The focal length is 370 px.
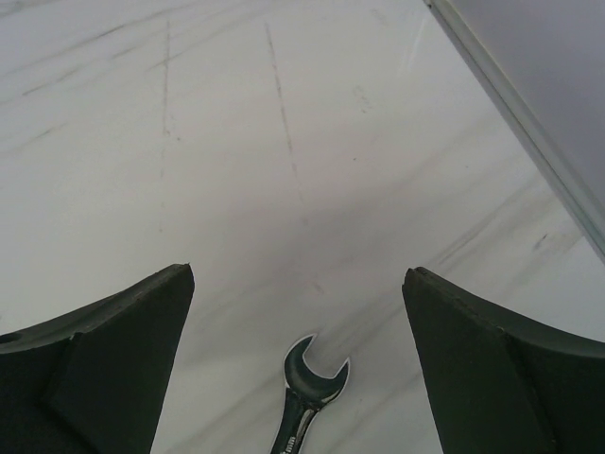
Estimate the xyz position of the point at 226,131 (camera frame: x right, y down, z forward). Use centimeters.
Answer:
(-5.9, -7.3, 27.7)

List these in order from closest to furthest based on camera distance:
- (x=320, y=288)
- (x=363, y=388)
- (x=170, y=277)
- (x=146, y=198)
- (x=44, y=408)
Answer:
(x=44, y=408) → (x=170, y=277) → (x=363, y=388) → (x=320, y=288) → (x=146, y=198)

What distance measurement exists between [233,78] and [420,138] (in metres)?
0.160

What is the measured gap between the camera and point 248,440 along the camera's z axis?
6.95 inches

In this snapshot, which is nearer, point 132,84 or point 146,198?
point 146,198

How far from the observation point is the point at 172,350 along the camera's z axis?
5.05 inches

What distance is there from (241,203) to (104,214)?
88mm

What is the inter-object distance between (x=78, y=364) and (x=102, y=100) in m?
0.275

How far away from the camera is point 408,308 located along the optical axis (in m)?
0.146

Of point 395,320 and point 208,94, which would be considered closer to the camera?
point 395,320

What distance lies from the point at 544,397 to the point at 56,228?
0.261 meters

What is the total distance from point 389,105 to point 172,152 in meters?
0.172

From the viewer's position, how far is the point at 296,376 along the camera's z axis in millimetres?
190

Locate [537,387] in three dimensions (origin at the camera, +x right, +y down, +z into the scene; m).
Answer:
(0.042, 0.029, 0.067)

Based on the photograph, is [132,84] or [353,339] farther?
[132,84]

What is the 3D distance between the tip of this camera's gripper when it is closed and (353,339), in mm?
75

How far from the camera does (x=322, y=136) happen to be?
0.278 m

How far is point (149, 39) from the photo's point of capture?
33.0 centimetres

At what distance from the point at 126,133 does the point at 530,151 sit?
301 millimetres

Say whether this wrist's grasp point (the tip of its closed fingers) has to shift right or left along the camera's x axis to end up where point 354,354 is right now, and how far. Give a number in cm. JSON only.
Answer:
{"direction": "right", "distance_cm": 3.2}

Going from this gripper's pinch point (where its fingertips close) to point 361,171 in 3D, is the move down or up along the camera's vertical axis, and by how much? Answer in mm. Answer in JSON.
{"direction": "up", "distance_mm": 59}

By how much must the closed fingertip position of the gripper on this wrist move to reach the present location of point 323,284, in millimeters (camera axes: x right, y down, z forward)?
(16, 14, 69)

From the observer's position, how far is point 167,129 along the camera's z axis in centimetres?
27.7

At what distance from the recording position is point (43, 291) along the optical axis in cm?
21.0

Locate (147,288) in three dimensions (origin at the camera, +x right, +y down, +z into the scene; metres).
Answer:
(-0.048, 0.018, 0.113)

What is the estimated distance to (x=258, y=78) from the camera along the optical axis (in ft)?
1.013

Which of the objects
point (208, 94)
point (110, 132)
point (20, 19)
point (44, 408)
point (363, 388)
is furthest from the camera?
point (20, 19)
